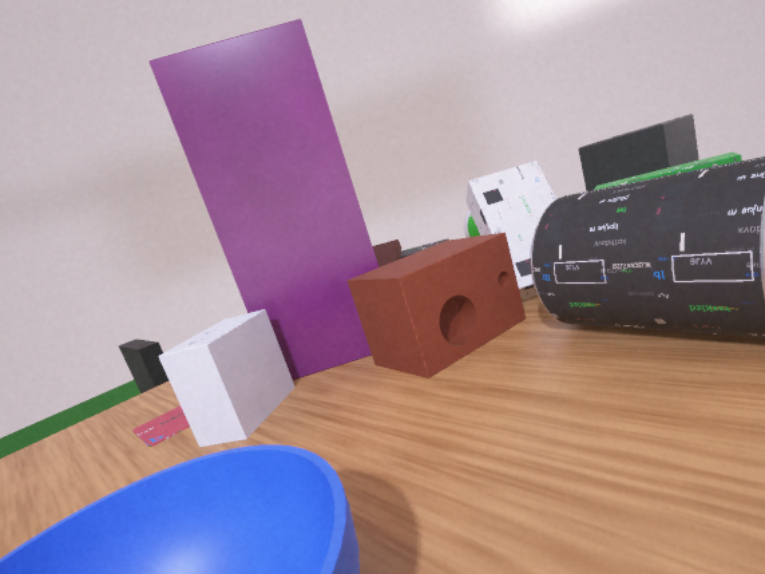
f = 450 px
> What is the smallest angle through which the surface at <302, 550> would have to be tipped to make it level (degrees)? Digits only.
52
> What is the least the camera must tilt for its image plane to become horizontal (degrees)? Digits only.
80
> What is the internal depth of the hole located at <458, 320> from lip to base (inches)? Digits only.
0.6
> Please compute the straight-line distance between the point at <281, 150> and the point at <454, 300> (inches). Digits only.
5.7
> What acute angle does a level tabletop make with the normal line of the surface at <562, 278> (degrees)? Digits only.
2
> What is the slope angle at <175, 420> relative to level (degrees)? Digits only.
0
